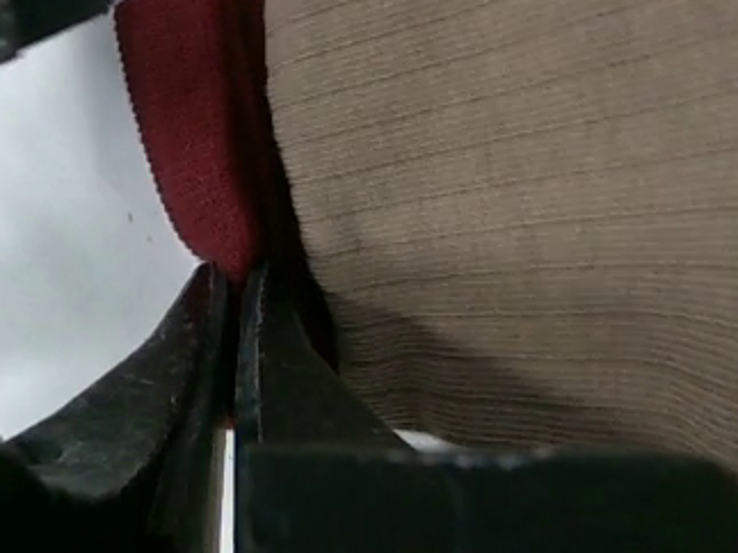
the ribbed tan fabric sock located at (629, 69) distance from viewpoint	10.2 cm
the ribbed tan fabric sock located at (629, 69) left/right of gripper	right
